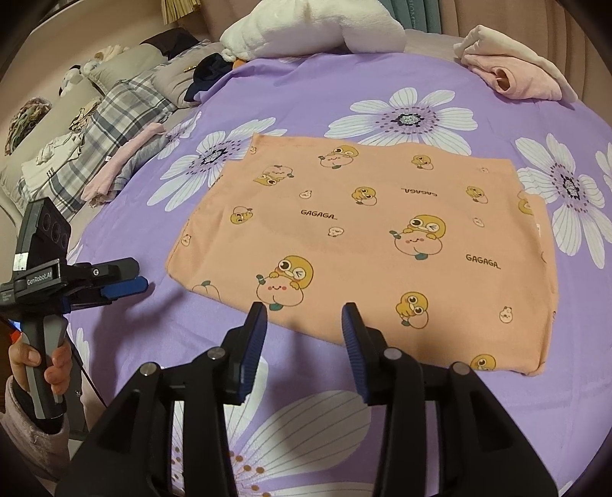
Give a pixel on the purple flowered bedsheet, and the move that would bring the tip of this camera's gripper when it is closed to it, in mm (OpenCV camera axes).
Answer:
[314,95], offset (15, -366, 294)

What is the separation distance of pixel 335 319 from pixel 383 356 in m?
0.087

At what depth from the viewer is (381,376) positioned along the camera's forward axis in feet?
0.230

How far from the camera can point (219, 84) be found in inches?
20.02

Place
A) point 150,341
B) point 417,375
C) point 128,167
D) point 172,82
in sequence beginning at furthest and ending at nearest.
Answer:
point 172,82, point 128,167, point 150,341, point 417,375

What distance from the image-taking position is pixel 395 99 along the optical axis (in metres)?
0.352

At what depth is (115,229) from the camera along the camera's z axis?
0.339 metres

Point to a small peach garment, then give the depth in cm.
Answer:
[367,244], 18.2 cm

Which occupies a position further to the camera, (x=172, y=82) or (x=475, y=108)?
(x=172, y=82)

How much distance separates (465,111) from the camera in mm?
283

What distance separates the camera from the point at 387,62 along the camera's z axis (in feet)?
1.215

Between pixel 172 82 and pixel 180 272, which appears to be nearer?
pixel 180 272

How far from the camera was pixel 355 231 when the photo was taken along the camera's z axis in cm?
19.3

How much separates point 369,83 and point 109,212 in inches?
25.10

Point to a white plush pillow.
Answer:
(314,27)

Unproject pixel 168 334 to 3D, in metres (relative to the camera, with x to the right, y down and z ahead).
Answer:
(-0.134, 0.082, 0.189)

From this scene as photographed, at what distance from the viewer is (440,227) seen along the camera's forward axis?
17.5 centimetres

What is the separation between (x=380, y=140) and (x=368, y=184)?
4.54 inches

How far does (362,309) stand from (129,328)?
0.251m

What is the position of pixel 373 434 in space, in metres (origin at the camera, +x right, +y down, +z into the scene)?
(0.044, 0.120, 0.113)
